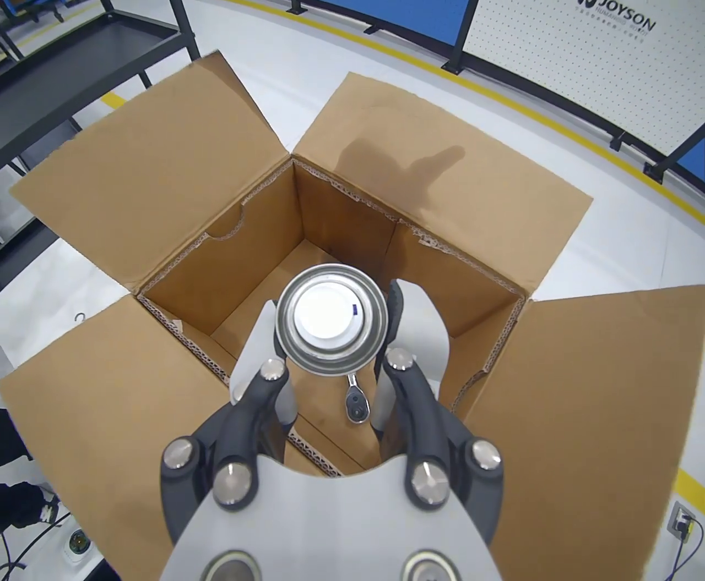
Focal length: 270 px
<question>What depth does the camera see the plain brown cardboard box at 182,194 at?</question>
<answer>approx. 0.254 metres</answer>
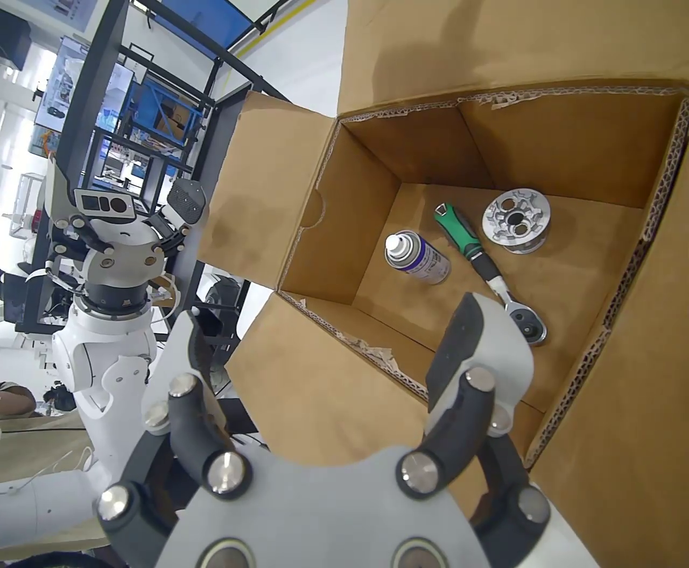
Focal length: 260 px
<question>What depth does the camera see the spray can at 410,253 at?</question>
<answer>approx. 0.276 metres</answer>
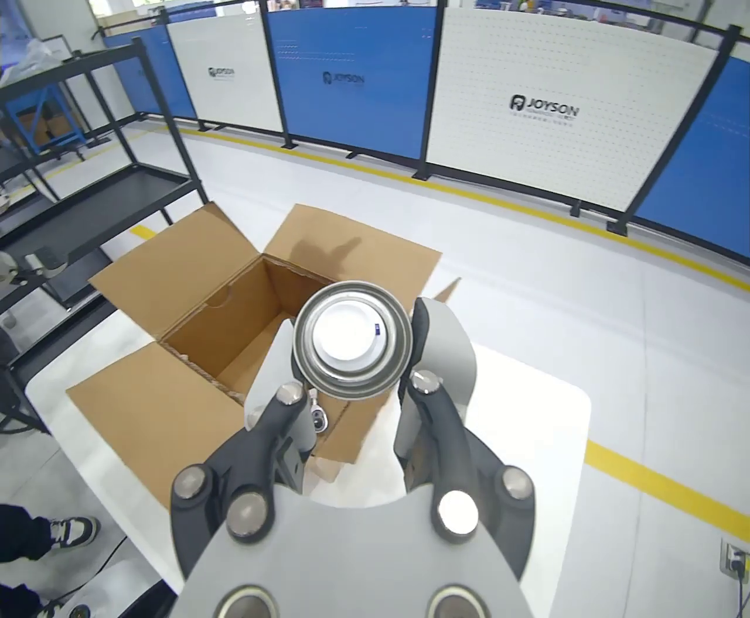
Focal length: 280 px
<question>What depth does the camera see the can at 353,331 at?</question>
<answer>approx. 0.093 metres</answer>
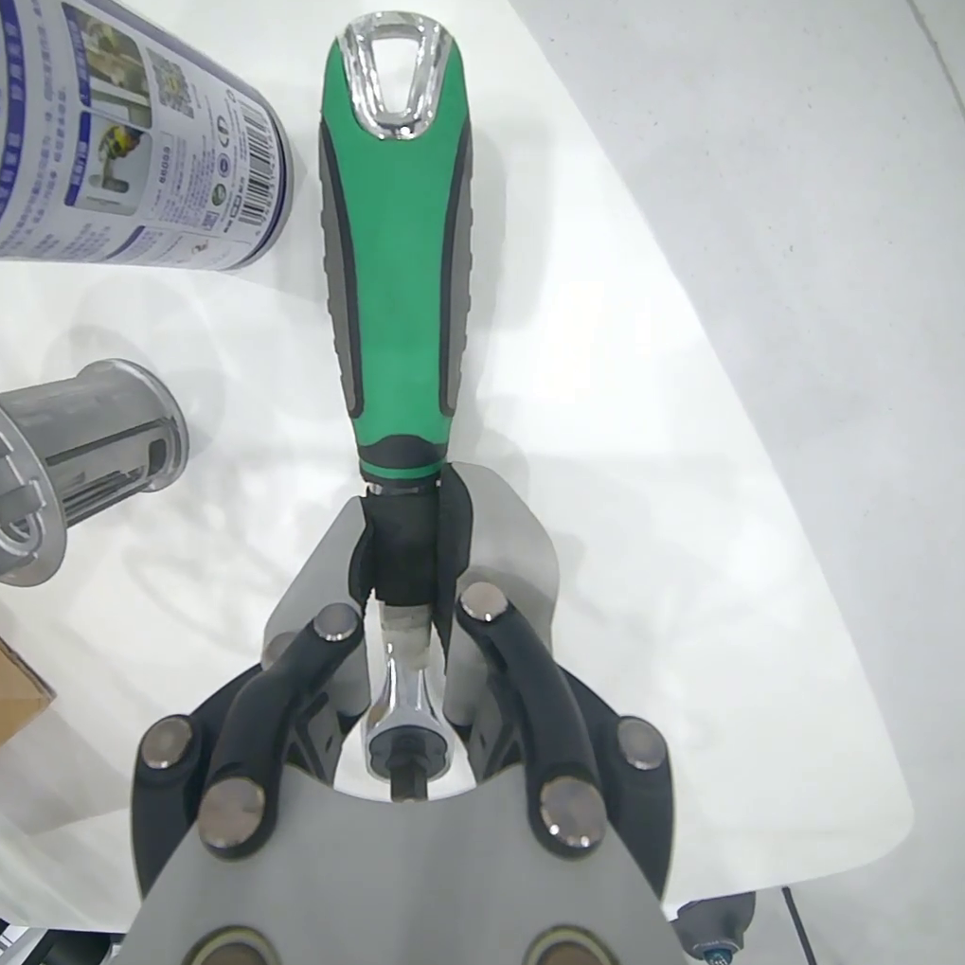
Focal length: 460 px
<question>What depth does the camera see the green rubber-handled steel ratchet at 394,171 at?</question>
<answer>approx. 0.076 metres</answer>
